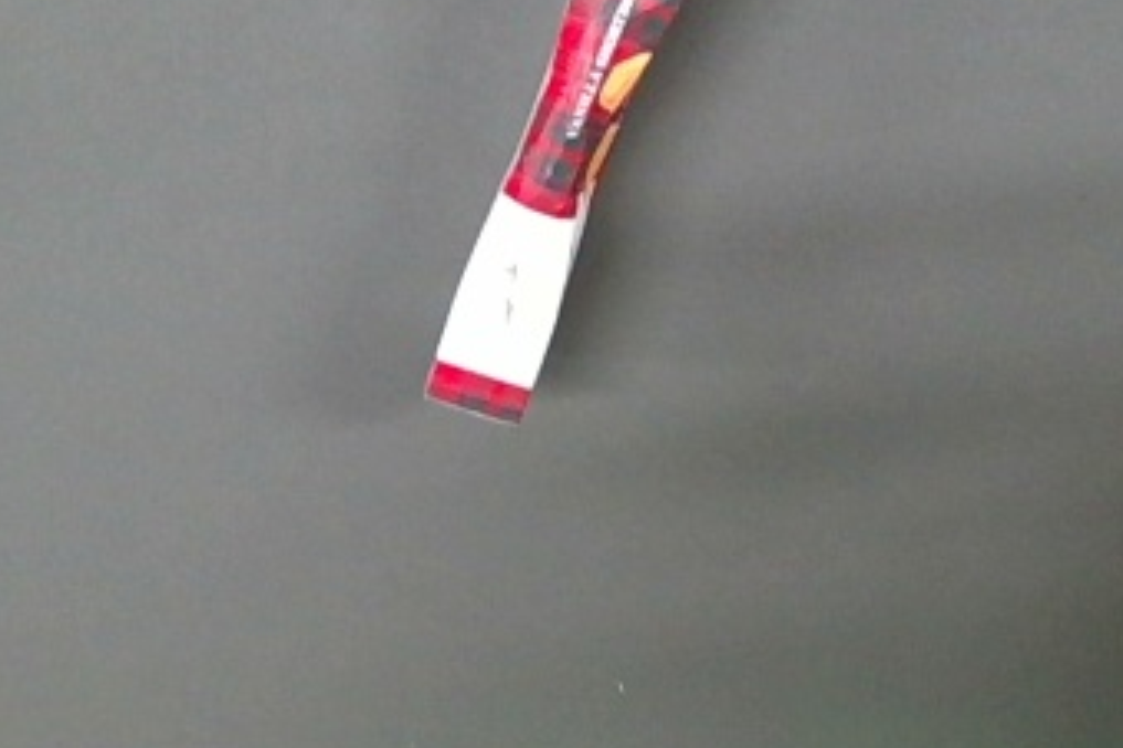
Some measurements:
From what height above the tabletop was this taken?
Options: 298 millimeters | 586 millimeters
586 millimeters
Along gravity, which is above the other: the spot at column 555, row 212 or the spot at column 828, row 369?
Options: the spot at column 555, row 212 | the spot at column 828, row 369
the spot at column 555, row 212
